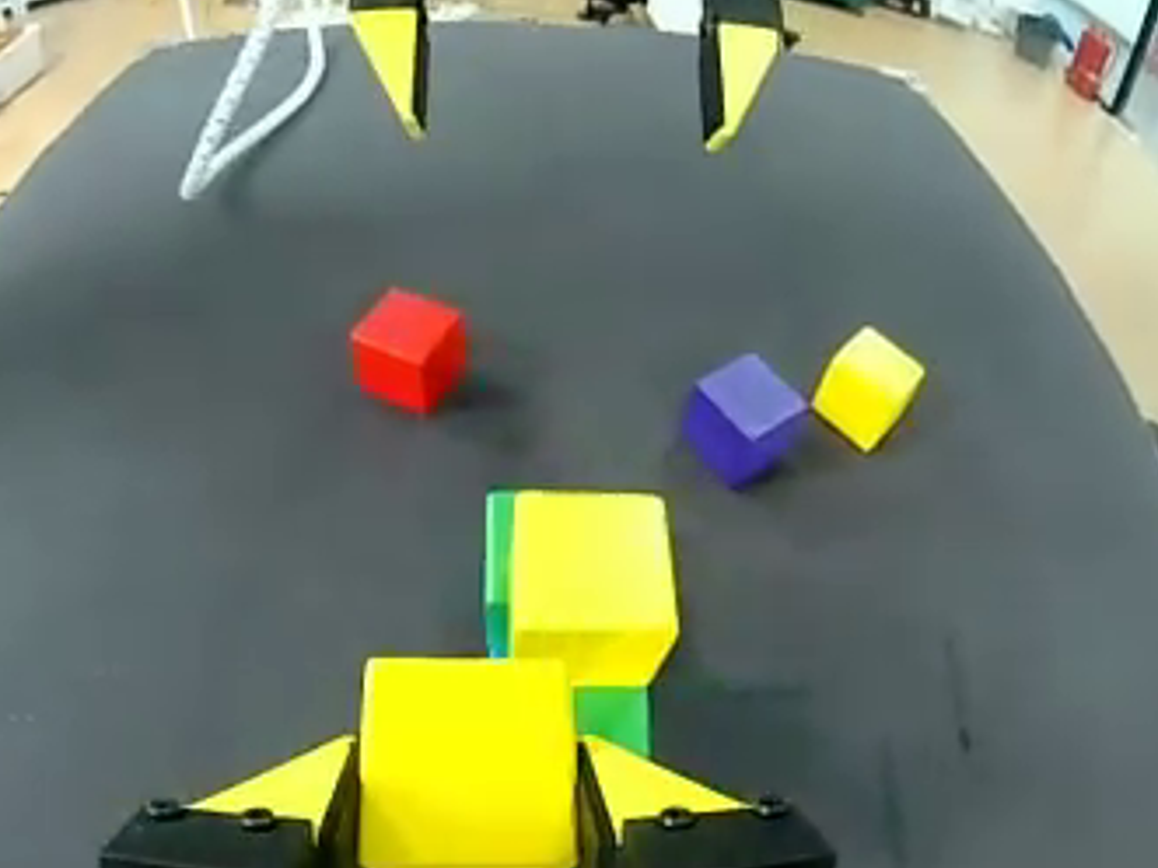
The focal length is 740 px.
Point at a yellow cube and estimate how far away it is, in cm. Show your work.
Location: (592, 558)
Edge pixels: (512, 589), (673, 589)
Size in the image = 673 − 512 = 161 px
Physical size ≈ 3.0 cm
Distance from the camera = focal length × physical size / size in the image = 740 × 3.0 / 161 = 13.8 cm
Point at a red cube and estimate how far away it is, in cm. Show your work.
Location: (407, 337)
Edge pixels: (384, 395), (431, 301)
Size in the image = √((431 − 384)² + (395 − 301)²) = 105 px
Physical size ≈ 3.8 cm
Distance from the camera = focal length × physical size / size in the image = 740 × 3.8 / 105 = 26.8 cm
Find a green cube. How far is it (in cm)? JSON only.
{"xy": [617, 715], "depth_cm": 14.9}
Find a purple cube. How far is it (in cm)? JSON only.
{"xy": [739, 418], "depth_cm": 23.9}
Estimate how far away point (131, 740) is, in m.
0.197
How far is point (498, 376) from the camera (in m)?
0.286
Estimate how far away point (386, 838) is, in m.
0.090
